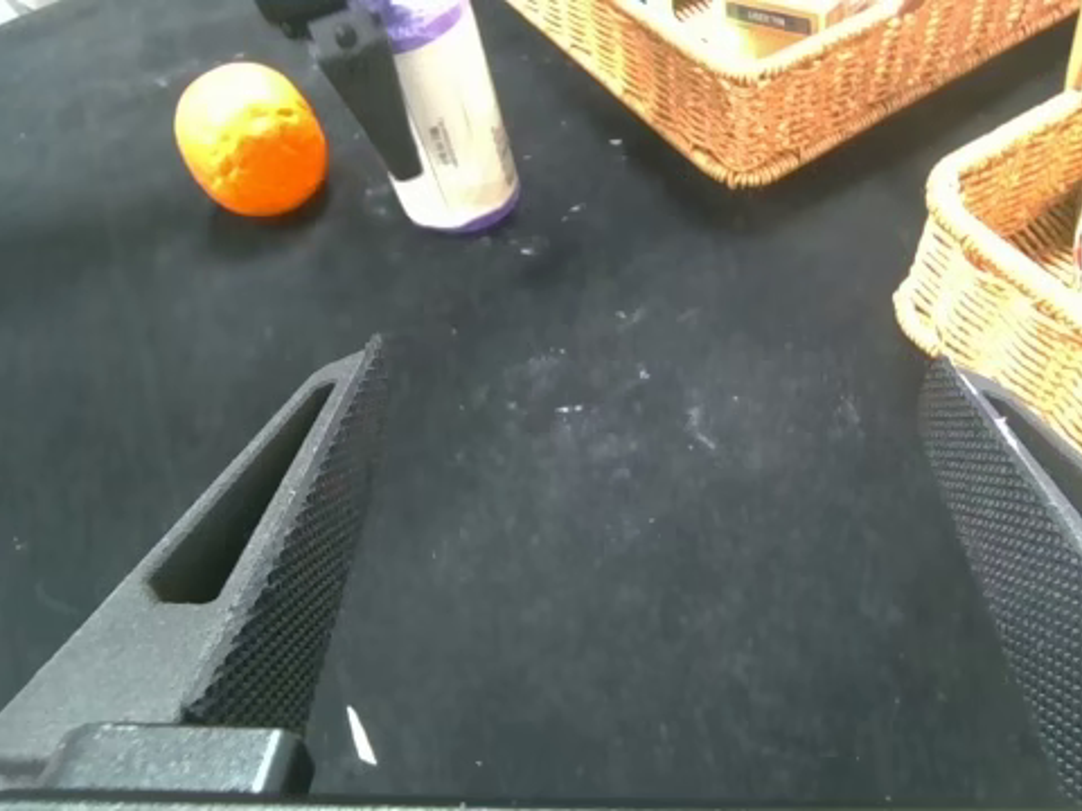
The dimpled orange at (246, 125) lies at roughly 36.6cm from the camera.
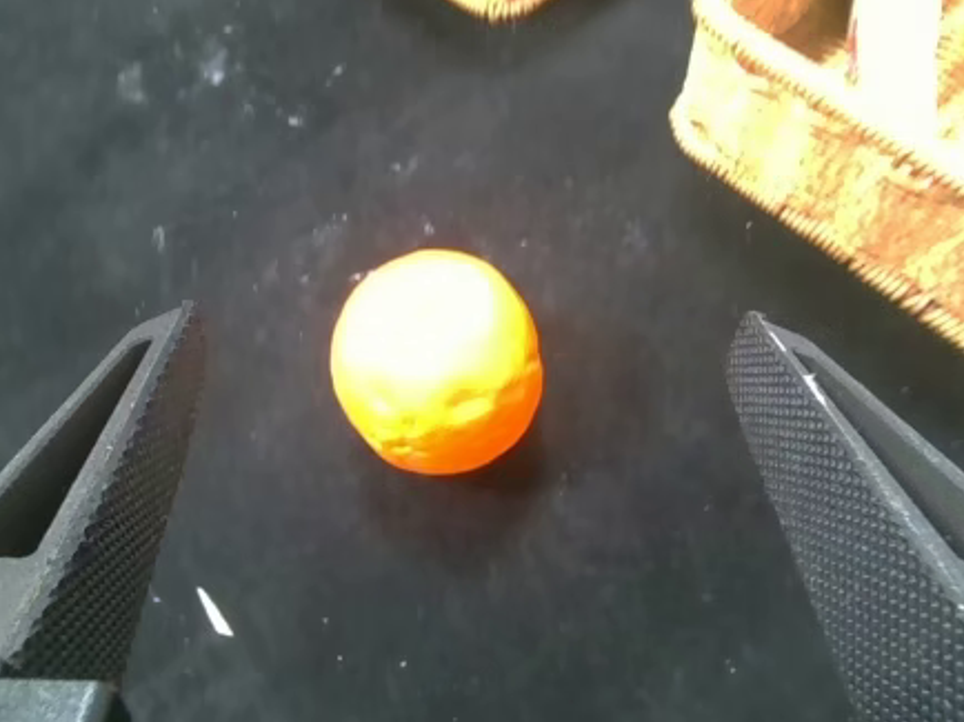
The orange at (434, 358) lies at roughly 21.6cm from the camera.
